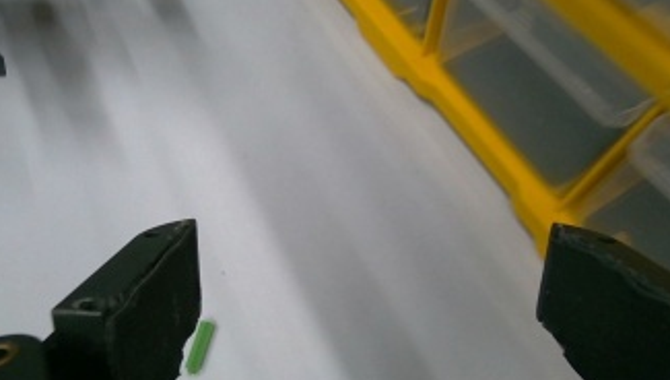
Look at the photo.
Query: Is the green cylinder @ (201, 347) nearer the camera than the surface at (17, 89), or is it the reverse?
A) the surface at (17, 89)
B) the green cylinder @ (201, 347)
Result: B
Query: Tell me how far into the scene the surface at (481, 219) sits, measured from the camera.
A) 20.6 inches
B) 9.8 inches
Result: B
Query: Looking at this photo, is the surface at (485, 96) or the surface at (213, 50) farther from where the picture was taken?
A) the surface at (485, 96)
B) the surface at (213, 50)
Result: B
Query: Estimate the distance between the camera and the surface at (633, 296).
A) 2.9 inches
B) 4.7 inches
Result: A
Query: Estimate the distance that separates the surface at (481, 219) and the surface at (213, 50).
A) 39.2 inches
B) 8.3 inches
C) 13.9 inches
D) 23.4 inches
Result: B
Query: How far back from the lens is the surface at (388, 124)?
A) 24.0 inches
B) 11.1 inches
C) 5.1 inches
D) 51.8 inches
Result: B
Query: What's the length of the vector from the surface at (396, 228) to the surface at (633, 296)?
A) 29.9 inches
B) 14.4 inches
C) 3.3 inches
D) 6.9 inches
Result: D
